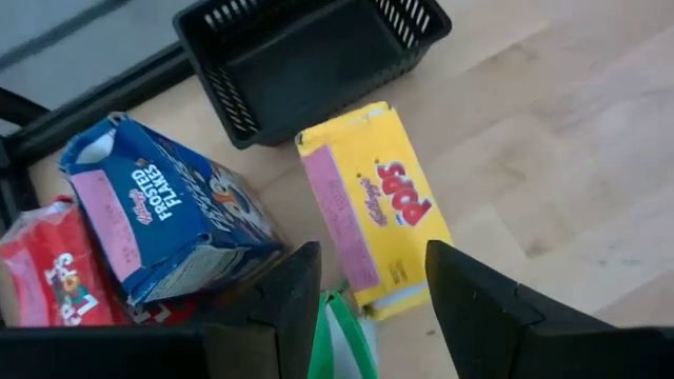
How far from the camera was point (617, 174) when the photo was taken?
23.3 cm

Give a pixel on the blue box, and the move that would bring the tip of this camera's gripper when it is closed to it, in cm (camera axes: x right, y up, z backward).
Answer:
[158,217], offset (-8.2, 0.9, -2.4)

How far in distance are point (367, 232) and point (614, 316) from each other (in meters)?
0.20

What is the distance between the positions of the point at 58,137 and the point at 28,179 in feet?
0.15

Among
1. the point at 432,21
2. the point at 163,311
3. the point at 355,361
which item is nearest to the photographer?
the point at 355,361

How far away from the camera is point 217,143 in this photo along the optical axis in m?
0.27

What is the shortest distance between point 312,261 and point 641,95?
11.19 inches

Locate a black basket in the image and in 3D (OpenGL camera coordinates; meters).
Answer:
[316, 53], at (-0.018, 0.111, -0.270)

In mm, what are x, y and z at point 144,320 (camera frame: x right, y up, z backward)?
(-85, -55, -147)

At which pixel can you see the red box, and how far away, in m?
[42,276], 0.135 m

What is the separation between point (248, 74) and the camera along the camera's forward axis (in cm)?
27.3

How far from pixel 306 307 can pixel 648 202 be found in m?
0.26

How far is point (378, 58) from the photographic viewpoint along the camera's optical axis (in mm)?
263

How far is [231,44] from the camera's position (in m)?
0.27

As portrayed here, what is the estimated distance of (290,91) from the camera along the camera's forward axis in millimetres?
267

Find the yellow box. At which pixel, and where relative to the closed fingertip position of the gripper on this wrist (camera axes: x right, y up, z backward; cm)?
(377, 205), offset (0.3, 1.5, -1.1)

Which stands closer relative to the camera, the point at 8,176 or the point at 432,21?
the point at 432,21

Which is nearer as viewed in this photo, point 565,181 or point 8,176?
point 565,181

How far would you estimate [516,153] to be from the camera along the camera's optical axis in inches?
9.56

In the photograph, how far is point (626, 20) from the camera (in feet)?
0.83

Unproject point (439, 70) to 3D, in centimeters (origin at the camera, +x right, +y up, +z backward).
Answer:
(7.6, 9.4, -26.0)
